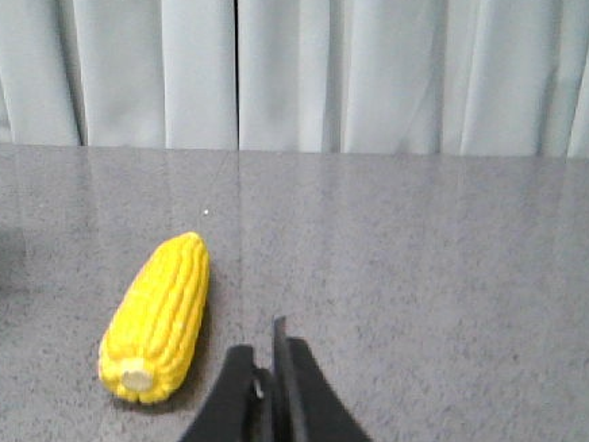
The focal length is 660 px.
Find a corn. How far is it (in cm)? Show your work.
Location: (147, 342)
Edge pixels: (121, 303), (199, 329)
Size in the image = √((199 − 121)² + (329 − 303)²) = 82 px
True size ≈ 4.8 cm
Depth = focal length × true size / size in the image = 660 × 4.8 / 82 = 38.6 cm
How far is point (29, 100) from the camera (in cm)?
81.9
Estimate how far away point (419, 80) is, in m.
0.77
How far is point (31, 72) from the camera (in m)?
0.80
